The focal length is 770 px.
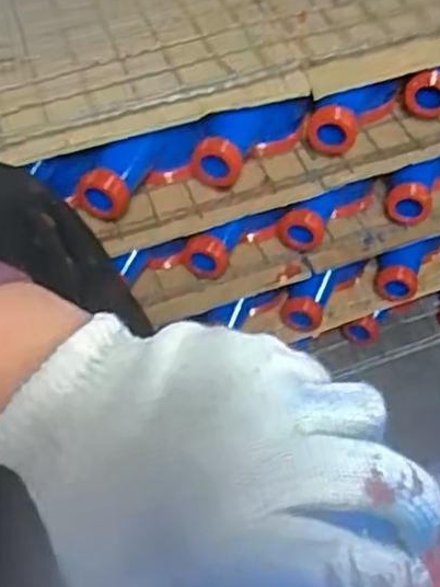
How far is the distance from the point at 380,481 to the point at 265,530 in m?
0.04

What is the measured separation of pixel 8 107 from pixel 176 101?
5.28 inches

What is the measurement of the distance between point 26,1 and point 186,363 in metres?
0.56

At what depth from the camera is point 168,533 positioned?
9.67 inches

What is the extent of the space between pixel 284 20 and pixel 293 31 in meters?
0.02

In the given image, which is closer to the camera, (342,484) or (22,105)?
(342,484)

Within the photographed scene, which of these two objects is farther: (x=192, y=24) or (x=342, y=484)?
(x=192, y=24)

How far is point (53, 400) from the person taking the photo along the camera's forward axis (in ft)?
0.87

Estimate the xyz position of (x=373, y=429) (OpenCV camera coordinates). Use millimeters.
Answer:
(52, 46, 262)

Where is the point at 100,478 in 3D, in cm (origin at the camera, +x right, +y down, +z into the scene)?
(-3.9, 6.0, 25.4)

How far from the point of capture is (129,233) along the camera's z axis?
646 mm

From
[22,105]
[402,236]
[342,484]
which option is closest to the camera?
[342,484]

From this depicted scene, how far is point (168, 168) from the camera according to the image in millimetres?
659

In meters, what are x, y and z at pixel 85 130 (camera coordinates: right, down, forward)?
(-0.098, -0.120, 0.558)

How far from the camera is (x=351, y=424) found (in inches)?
10.21

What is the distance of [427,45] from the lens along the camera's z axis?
0.60m

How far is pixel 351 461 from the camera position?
24.2cm

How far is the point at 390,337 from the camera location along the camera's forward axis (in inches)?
36.71

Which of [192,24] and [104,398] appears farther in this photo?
[192,24]

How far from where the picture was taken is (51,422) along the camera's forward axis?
0.863ft

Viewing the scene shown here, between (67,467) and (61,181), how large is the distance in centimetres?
38.0

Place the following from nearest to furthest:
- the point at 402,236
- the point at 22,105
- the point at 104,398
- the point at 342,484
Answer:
the point at 342,484
the point at 104,398
the point at 22,105
the point at 402,236

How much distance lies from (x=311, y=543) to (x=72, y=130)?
0.40 metres
